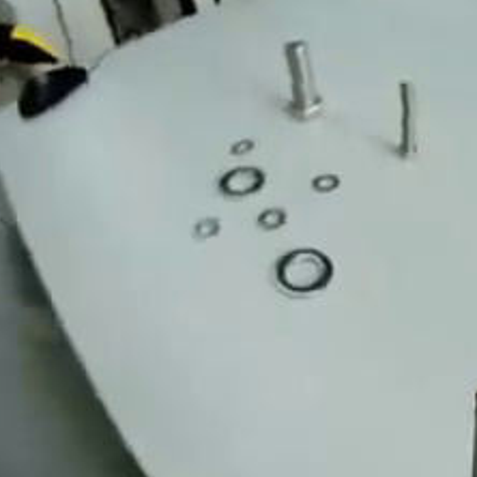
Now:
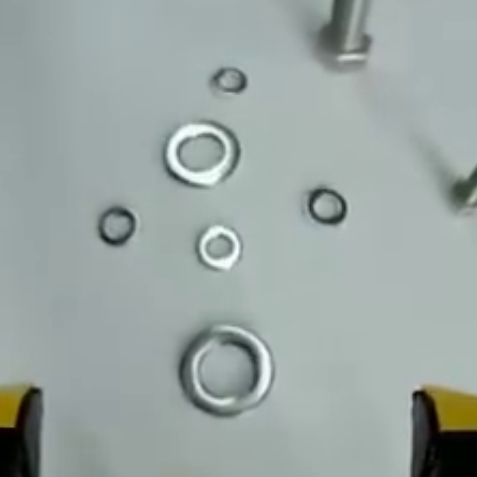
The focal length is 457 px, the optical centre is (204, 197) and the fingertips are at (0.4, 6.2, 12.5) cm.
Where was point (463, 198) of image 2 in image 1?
[405, 150]
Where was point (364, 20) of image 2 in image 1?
[312, 84]
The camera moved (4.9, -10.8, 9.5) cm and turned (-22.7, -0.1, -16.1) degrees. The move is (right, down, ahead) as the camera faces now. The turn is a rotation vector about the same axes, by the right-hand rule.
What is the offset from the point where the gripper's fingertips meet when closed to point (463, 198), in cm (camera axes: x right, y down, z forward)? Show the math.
Match in image 1: (405, 150)
Lens distortion: large, but it has little effect on this depth
With the camera's turn undone = (405, 150) rotated by (22.7, 0.1, 16.1) degrees = (459, 19)
Disparity in y = 19 − 198 = -179 px
Pixels from centre = 19 − 197 = -178 px
Depth = (focal length × move down − pixels from centre × move ahead) ÷ disparity = (457 × (-10.8) − (-178) × 9.5) ÷ (-179) = (-4935.6 − (-1691)) ÷ (-179) = -3244.6 ÷ (-179) = 18.1 cm
Right of the camera ≈ 11.5 cm
Down from the camera ≈ 0.1 cm
From the fingertips = (right, down, depth) − fingertips = (11.5, 0.1, 18.1) − (0.4, 6.2, 12.5) = (11.1, -6.1, 5.6) cm
Between the fingers? no
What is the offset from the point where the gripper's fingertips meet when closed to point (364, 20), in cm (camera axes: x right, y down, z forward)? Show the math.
Match in image 1: (312, 84)
Lens distortion: too large to triangulate
Depth by eye ≈ 20.6 cm
Right of the camera ≈ 7.9 cm
Down from the camera ≈ -8.8 cm
From the fingertips = (right, down, depth) − fingertips = (7.9, -8.8, 20.6) − (0.4, 6.2, 12.5) = (7.5, -15.0, 8.1) cm
Between the fingers? no
